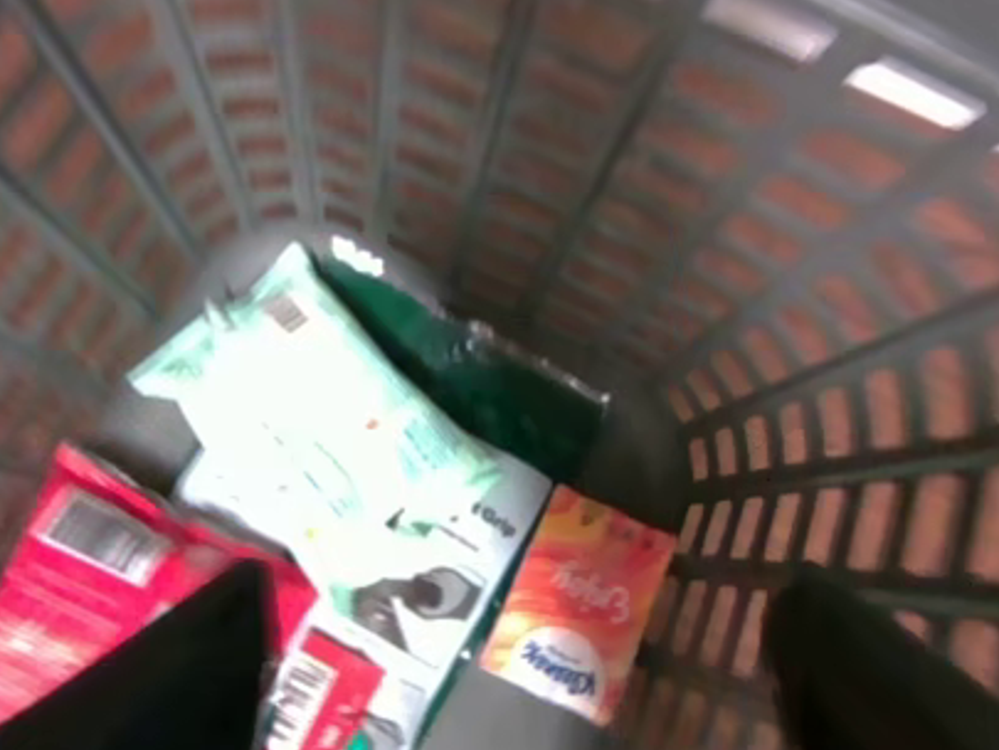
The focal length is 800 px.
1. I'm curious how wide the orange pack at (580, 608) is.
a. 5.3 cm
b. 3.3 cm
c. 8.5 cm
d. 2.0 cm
a
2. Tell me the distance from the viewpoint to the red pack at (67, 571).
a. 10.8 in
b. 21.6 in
a
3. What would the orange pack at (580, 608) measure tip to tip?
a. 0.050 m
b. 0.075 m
b
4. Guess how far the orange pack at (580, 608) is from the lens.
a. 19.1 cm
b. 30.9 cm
b
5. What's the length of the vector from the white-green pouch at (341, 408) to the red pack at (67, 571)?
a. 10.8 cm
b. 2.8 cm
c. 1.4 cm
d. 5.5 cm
a
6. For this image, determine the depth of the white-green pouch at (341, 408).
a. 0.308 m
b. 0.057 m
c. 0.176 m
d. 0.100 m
a
